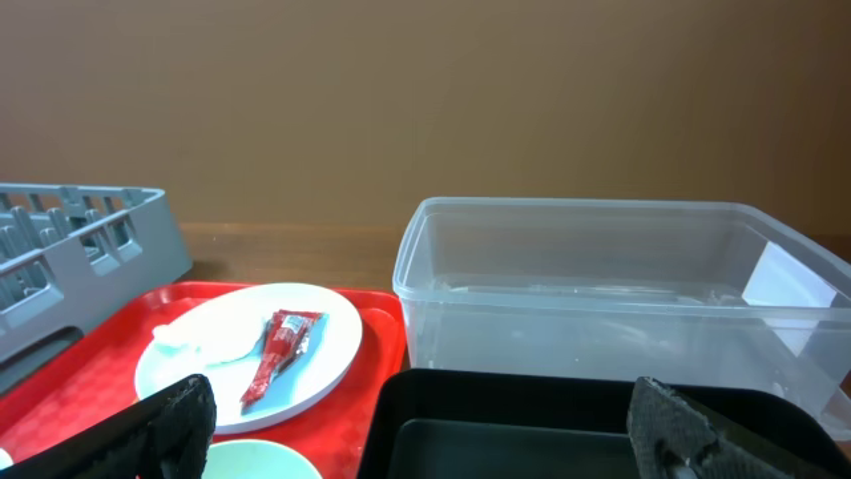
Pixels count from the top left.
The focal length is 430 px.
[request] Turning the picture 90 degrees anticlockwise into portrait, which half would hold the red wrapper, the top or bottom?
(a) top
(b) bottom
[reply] (b)
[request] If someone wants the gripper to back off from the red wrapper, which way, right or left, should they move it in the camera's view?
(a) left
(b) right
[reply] (b)
